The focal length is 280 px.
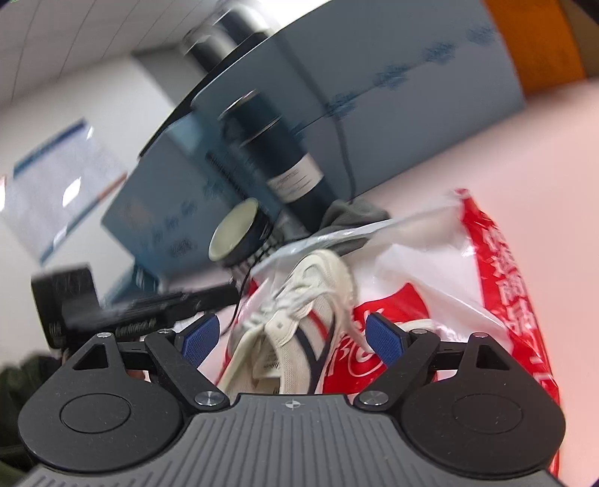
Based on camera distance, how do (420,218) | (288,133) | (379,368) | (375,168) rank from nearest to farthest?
(379,368)
(420,218)
(288,133)
(375,168)

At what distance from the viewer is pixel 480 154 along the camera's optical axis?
0.310 metres

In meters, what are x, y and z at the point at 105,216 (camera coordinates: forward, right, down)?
(0.666, -0.526, -0.095)

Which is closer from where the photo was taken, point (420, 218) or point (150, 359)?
point (150, 359)

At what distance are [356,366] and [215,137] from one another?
1.551 ft

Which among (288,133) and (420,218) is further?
(288,133)

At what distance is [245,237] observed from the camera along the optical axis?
0.391 m

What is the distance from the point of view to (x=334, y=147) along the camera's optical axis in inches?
15.52

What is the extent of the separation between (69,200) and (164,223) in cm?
187.6

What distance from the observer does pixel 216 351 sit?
1.212ft

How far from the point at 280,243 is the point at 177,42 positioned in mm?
4626

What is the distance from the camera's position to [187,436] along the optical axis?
0.041m

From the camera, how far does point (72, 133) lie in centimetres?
179.0

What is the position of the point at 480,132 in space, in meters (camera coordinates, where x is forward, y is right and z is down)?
(0.341, 0.305, -0.188)

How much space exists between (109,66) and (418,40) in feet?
11.521

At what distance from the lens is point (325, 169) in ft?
1.376

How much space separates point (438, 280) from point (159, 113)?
3444mm

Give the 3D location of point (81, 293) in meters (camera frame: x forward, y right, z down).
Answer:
(0.223, -0.211, 0.044)

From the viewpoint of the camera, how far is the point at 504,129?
1.005 ft

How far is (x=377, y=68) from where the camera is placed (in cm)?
31.4

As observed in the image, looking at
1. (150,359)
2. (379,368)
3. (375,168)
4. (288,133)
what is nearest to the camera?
(150,359)

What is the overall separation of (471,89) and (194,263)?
70.0cm

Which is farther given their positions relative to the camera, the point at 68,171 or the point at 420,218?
the point at 68,171
